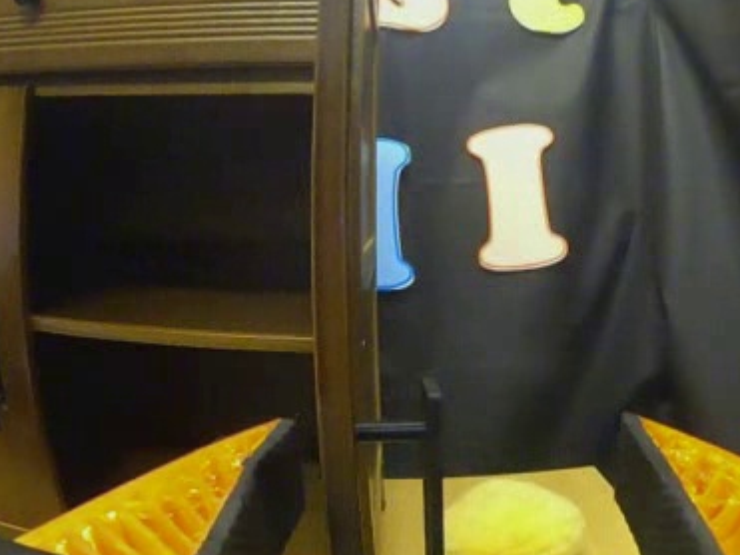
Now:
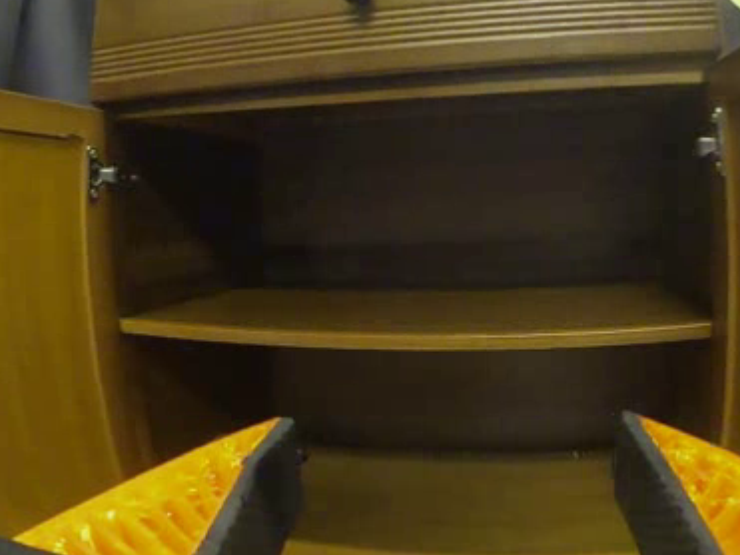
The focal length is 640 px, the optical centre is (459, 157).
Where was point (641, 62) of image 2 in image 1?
[262, 69]
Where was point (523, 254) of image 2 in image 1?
[233, 257]
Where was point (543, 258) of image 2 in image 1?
[252, 262]
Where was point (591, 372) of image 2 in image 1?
[298, 379]
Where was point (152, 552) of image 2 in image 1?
on the gripper
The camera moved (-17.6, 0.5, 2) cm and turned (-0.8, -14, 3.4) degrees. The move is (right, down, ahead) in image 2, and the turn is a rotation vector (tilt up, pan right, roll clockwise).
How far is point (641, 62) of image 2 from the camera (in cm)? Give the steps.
Match in image 1: (262, 69)
Lens distortion: too large to triangulate
Depth ≈ 47.1 cm
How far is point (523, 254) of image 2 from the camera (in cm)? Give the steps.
Match in image 1: (233, 257)
Lens distortion: too large to triangulate
Depth ≈ 85.3 cm
